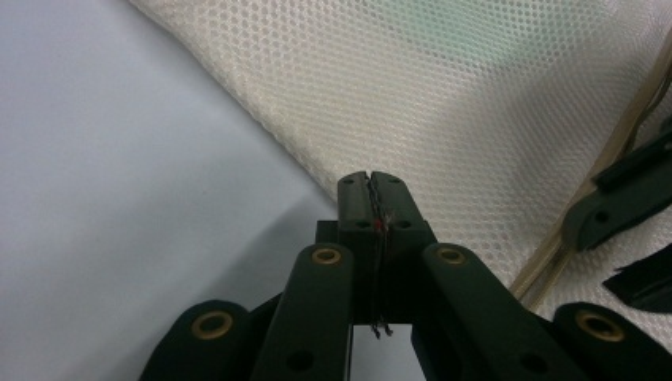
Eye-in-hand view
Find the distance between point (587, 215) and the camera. 9.8 cm.
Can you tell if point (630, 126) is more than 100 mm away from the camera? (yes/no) yes
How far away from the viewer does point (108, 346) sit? Maybe 9.7 cm.
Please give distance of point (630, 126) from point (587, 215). roughly 11.5 cm
